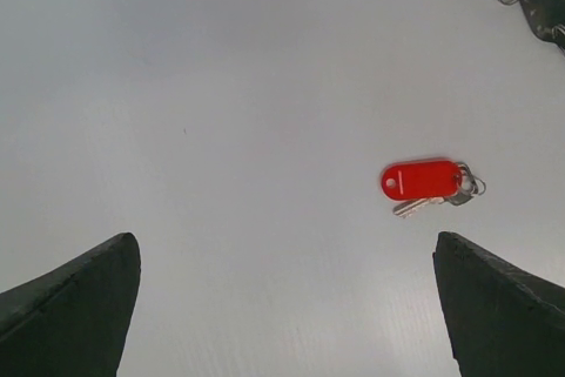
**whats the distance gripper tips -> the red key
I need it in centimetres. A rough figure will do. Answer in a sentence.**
The gap is 18 cm.

